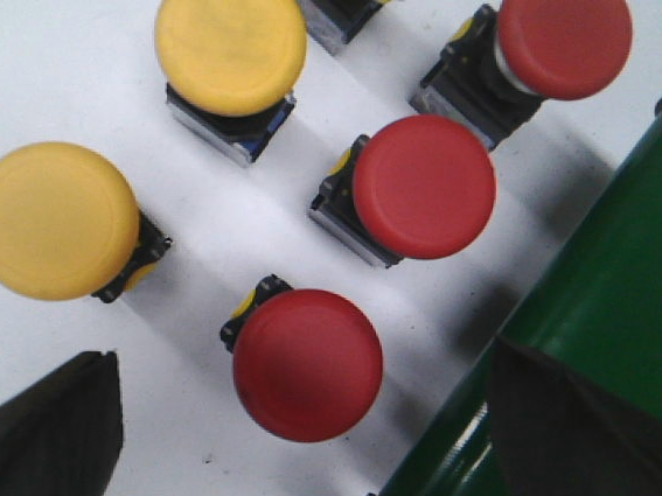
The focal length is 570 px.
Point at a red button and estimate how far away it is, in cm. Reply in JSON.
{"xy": [307, 350], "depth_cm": 14.2}
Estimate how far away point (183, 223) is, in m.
0.214
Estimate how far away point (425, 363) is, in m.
0.225
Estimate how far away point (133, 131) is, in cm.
21.3
